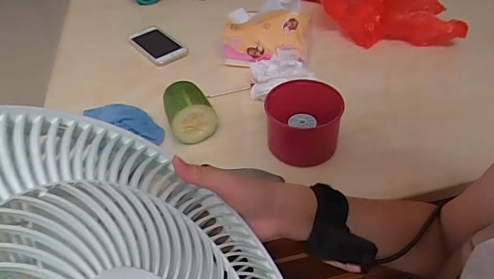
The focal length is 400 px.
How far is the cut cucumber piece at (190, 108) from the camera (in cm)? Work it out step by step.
Edge pixels: (174, 82), (203, 141)
Real size parallel to the image plane: about 9.6 cm
Size in pixels = sqrt((203 - 174)^2 + (141 - 82)^2) = 66 px
Distance = focal length * real size / size in pixels = 400 * 9.6 / 66 = 58.2 cm
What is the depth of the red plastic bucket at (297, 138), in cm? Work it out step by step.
Edge pixels: (304, 79), (304, 166)
Real size parallel to the image plane: about 12.0 cm
Size in pixels = 166 - 79 = 87 px
Distance = focal length * real size / size in pixels = 400 * 12.0 / 87 = 55.2 cm
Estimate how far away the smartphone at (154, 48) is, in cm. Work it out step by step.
Edge pixels: (128, 37), (187, 52)
Real size parallel to the image plane: about 12.4 cm
Size in pixels = sqrt((187 - 128)^2 + (52 - 37)^2) = 61 px
Distance = focal length * real size / size in pixels = 400 * 12.4 / 61 = 81.3 cm
